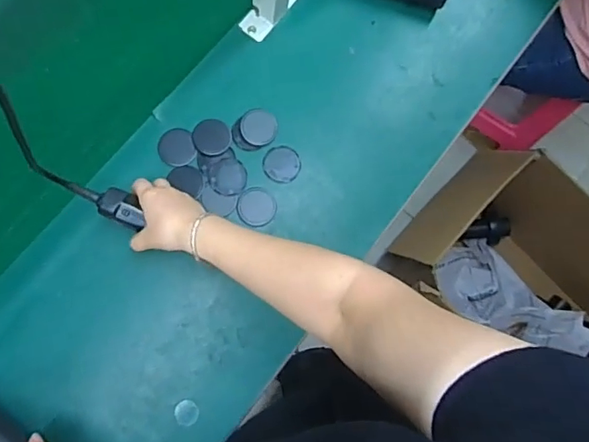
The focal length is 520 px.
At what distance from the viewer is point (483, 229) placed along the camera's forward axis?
4.537 ft

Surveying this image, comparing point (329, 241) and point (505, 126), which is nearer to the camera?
point (329, 241)

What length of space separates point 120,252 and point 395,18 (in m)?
0.513

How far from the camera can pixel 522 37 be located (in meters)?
0.771

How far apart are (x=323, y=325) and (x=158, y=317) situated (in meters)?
0.284

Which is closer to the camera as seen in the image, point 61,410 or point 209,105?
point 61,410

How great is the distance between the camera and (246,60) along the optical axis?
720 millimetres

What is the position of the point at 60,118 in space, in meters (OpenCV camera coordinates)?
(-0.308, -0.135, 0.678)

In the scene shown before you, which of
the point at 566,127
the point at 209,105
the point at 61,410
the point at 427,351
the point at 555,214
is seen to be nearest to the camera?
the point at 427,351

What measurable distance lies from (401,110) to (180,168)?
31.7 centimetres

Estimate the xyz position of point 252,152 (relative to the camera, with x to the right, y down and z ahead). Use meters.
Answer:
(-0.057, -0.093, 0.698)

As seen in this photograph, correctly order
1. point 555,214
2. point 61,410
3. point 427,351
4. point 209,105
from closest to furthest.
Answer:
1. point 427,351
2. point 61,410
3. point 209,105
4. point 555,214

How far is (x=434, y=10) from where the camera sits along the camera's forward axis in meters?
0.760

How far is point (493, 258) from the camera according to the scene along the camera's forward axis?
1.431m

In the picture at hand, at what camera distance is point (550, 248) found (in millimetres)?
1433

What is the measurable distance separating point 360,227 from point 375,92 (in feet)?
0.647

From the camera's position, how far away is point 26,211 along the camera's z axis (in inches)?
26.71

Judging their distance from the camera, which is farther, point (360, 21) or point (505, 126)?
point (505, 126)

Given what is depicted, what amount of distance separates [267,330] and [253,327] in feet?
0.063

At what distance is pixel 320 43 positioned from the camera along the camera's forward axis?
0.738 m

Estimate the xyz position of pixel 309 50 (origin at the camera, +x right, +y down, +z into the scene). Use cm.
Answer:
(2.2, -24.3, 73.3)

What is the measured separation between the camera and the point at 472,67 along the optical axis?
0.754m

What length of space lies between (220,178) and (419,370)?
43.4 cm
